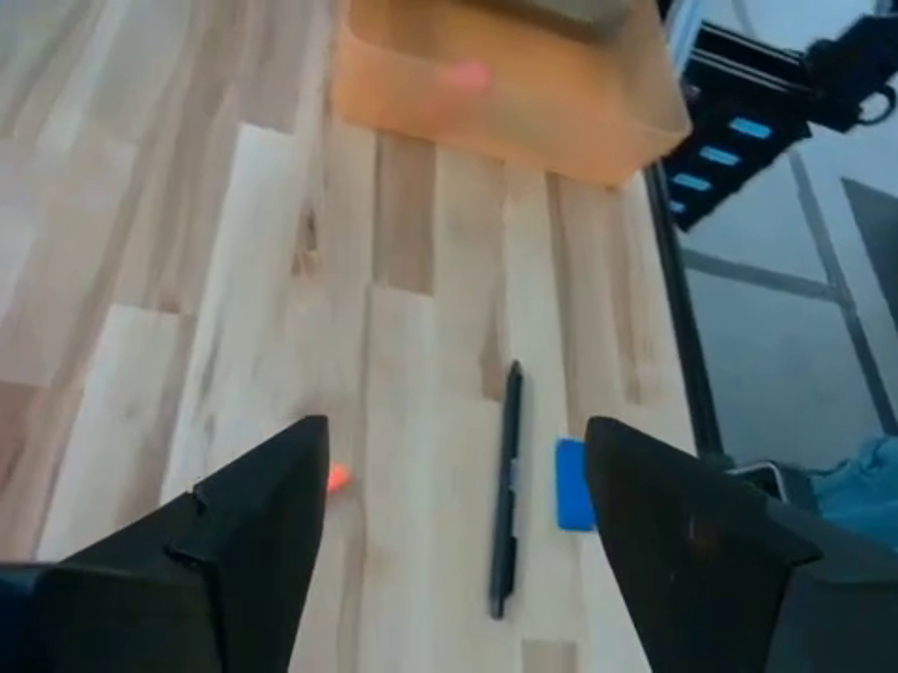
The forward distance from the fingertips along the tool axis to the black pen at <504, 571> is 15.7 cm.
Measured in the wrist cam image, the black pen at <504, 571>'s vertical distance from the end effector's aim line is 16.3 cm down.
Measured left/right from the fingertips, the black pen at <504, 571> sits 3.6 cm to the right.
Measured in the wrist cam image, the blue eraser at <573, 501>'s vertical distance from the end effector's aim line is 14.9 cm down.
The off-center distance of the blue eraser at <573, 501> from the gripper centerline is 8.0 cm to the right.
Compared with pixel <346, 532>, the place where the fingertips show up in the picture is higher.
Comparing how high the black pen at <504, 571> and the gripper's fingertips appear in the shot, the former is lower.
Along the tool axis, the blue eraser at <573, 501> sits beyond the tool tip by 19.8 cm.
